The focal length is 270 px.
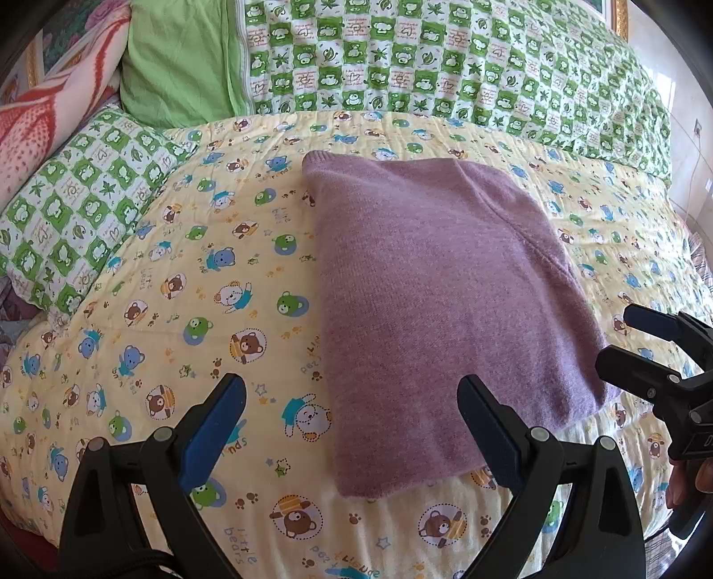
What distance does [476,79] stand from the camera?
1.048ft

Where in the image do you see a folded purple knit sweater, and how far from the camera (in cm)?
(437,285), 16.1 cm

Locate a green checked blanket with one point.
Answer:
(446,63)

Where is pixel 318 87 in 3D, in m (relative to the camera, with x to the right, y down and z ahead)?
(-0.055, -0.357, 0.359)

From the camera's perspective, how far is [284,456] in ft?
0.503

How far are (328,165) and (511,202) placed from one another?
0.195 meters

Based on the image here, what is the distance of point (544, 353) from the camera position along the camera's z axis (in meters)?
0.145

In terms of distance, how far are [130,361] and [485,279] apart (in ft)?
0.983

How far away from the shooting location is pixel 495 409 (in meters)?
0.082

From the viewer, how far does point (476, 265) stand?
17.8 centimetres

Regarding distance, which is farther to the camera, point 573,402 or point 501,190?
point 501,190

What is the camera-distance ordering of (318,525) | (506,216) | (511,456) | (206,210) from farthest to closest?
1. (206,210)
2. (506,216)
3. (318,525)
4. (511,456)

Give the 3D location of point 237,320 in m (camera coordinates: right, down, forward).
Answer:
(-0.096, 0.017, 0.217)

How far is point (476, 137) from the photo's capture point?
0.367 m

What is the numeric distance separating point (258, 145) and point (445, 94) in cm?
32.6

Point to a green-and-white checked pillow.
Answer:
(75, 209)

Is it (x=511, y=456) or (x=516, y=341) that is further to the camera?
(x=516, y=341)

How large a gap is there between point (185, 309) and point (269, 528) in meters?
0.196

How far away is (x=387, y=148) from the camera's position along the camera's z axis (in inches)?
13.23

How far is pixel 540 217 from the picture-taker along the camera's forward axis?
8.25 inches
